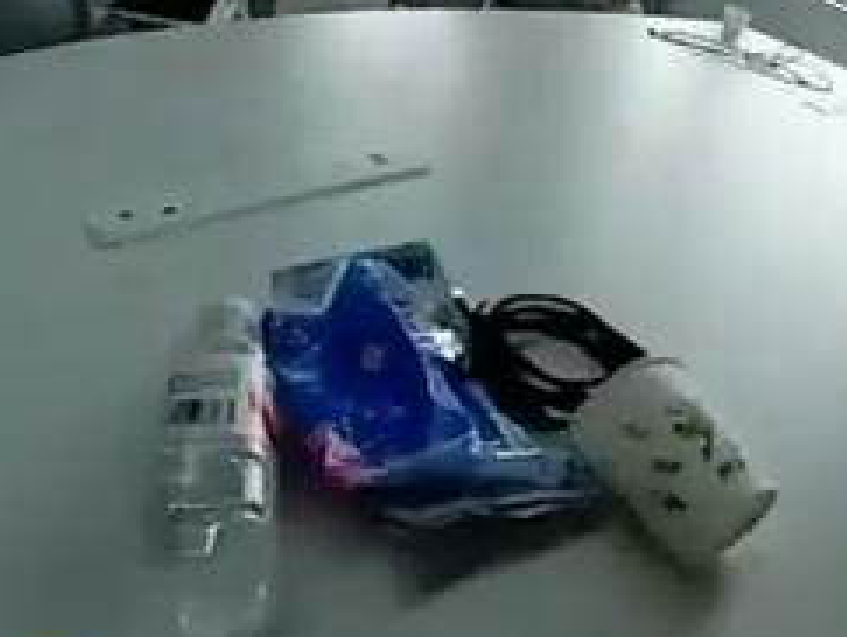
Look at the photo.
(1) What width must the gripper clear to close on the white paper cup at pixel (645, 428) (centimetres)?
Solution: My estimate is 5.3 cm.
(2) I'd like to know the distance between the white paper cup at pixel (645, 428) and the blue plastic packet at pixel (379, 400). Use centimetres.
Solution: Roughly 12.1 cm in a straight line.
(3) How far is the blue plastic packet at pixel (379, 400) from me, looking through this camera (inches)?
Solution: Maybe 13.2 in.
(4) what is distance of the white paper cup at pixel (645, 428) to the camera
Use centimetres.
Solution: Maybe 32.1 cm.
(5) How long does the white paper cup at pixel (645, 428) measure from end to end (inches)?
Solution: Probably 3.7 in.
